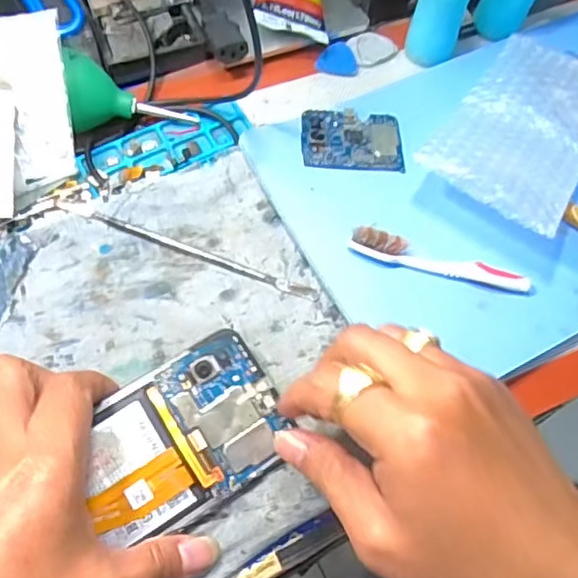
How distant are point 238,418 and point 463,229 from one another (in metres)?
0.183

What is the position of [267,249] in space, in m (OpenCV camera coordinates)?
(-0.013, -0.023, 0.357)

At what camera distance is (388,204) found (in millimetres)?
371

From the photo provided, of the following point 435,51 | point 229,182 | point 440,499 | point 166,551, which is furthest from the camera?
point 435,51

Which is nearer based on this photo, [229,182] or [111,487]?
[111,487]

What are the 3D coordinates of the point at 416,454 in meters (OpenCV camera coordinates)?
(0.045, 0.058, 0.210)

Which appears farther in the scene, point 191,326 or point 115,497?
point 191,326

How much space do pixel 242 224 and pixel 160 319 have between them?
7.8 cm

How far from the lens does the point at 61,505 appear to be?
225mm

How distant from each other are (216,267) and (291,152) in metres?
0.091

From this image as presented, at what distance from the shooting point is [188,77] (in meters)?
0.419

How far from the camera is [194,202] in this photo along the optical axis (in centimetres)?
36.5

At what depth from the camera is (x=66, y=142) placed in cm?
34.4

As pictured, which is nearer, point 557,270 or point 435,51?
point 557,270

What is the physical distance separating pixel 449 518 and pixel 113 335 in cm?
20.3

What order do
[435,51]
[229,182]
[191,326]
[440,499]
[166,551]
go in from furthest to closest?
[435,51]
[229,182]
[191,326]
[166,551]
[440,499]

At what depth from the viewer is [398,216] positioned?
0.367 metres

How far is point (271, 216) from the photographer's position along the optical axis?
36.7cm

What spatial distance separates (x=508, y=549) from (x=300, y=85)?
0.327 meters

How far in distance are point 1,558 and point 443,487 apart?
0.156m

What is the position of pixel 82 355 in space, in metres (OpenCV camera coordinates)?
(-0.112, 0.036, 0.323)

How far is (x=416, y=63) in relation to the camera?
17.21 inches

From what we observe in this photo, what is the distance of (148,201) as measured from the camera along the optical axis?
36.2cm
